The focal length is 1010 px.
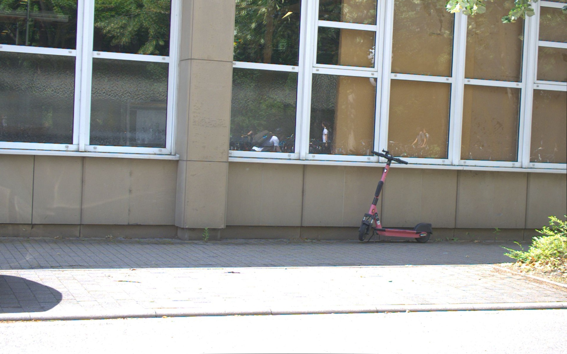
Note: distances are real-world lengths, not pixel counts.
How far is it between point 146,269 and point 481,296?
3443 millimetres

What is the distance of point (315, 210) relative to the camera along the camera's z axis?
44.0ft

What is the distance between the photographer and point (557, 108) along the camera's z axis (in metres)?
15.0

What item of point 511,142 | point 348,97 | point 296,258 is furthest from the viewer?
point 511,142

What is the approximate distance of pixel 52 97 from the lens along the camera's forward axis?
12.4 m

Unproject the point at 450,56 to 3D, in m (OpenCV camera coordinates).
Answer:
(2.39, -1.64, 14.29)

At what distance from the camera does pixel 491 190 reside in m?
14.4

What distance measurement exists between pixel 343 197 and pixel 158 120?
2748mm

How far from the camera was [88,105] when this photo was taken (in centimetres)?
1233

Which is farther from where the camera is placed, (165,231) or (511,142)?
(511,142)

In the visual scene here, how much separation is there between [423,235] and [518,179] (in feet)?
6.19

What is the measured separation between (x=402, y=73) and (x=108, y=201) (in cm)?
447

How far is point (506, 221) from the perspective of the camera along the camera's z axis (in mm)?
14487

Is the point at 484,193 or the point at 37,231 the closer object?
the point at 37,231

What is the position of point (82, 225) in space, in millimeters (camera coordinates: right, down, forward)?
(-2432, 635, 12339)

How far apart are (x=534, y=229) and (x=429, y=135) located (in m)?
2.13

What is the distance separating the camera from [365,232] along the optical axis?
13.7 m

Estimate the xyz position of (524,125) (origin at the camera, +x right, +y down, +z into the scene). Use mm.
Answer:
(3554, -699, 14781)

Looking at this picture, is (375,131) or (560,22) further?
(560,22)

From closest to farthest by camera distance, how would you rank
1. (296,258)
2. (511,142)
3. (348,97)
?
1. (296,258)
2. (348,97)
3. (511,142)

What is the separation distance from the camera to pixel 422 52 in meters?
14.1

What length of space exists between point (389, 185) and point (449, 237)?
1387 mm

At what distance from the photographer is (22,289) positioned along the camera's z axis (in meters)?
9.17
